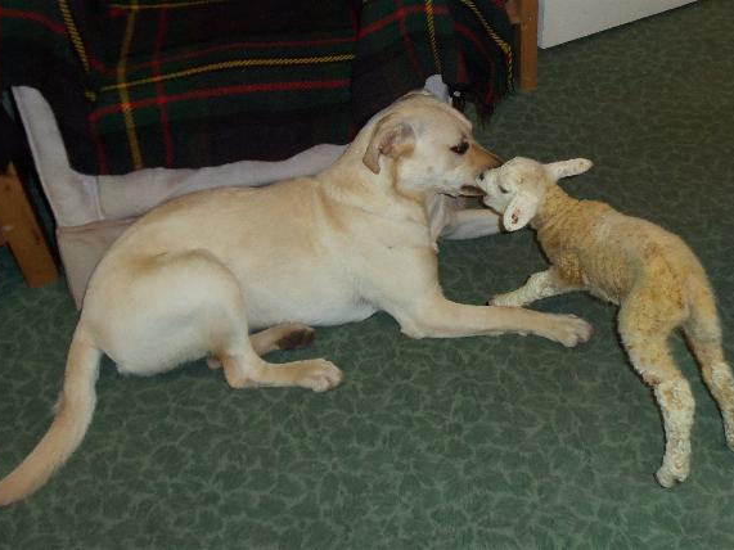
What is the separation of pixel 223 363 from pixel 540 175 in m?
1.15

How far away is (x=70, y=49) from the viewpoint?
233 centimetres

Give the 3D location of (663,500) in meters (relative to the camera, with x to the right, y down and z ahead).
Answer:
(0.81, 0.61, 2.00)

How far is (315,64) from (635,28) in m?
2.31

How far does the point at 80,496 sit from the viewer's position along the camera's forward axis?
218 cm

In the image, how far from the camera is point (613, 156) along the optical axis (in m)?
3.15

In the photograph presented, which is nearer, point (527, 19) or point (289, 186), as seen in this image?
point (289, 186)

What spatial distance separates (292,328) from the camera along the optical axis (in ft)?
8.13

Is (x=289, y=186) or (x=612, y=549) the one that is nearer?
(x=612, y=549)

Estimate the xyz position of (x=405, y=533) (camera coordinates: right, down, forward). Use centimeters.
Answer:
(11, 71, 200)

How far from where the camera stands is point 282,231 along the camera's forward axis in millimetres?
2312

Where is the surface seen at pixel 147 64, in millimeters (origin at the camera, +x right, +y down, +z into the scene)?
(-728, -695, 2410)

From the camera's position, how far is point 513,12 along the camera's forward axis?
341 cm

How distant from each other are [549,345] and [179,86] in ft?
4.87

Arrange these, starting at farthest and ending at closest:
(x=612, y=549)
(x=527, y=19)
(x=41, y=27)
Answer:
(x=527, y=19), (x=41, y=27), (x=612, y=549)

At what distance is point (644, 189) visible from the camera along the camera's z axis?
9.73ft

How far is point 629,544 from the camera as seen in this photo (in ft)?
6.31

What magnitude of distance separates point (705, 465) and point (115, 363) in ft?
6.06

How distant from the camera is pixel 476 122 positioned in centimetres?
344

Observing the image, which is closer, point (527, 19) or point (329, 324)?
point (329, 324)

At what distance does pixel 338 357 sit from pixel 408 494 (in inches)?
22.7

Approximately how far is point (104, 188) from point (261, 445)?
1039 mm

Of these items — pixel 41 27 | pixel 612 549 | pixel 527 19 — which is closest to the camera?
pixel 612 549
